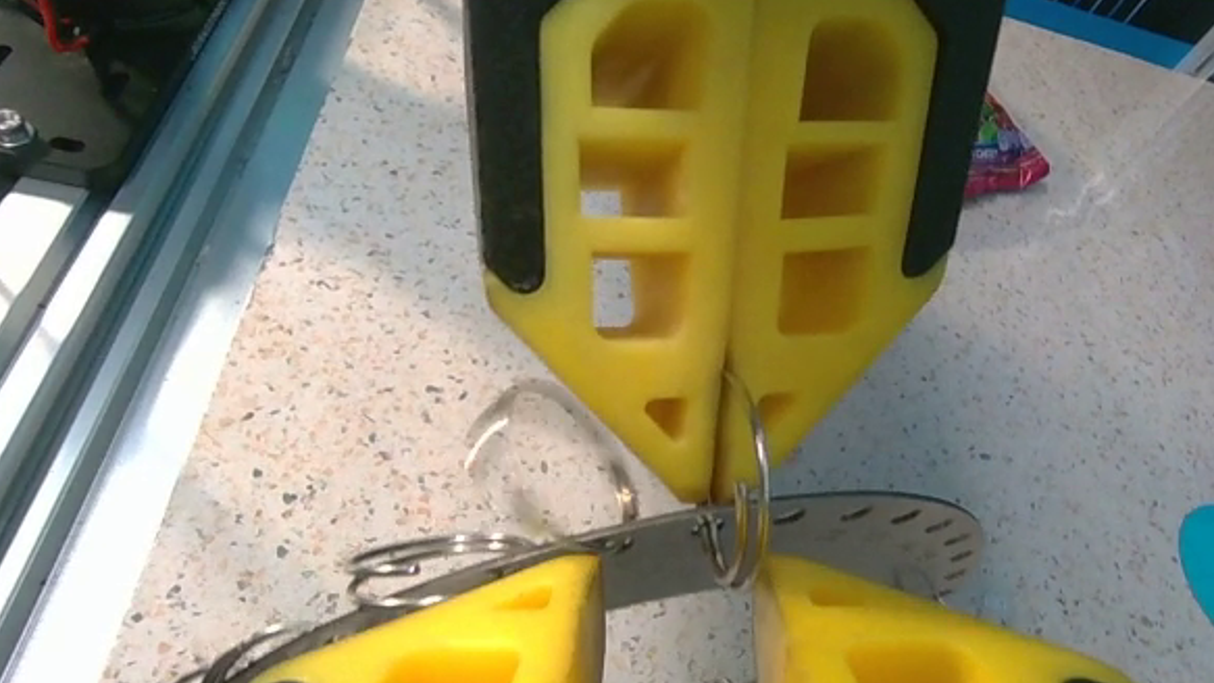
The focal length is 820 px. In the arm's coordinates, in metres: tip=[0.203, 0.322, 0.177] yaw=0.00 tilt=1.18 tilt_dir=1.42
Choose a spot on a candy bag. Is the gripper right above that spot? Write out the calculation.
Candy bag: pixel (1008, 161)
Going straight down, the gripper lands: below the picture
Offset right in the picture: about 0.250 m
Offset up in the picture: about 0.318 m
Picture right, in the arm's axes = (cos(yaw), sin(yaw)) = (cos(0.00), sin(0.00)) = (1.000, 0.000)
Picture up, in the arm's axes = (-sin(yaw), cos(yaw)) = (0.000, 1.000)
Move = offset right * picture right + offset up * picture up = 0.250 * (1.000, 0.000) + 0.318 * (0.000, 1.000) = (0.250, 0.318) m
Target = tip + move = (0.203, 0.322) + (0.250, 0.318) = (0.453, 0.640) m
Distance to move = sqrt(0.250^2 + 0.318^2) = 0.405 m
Lined up (within 0.02 m)? 0.405 >= 0.02, so no
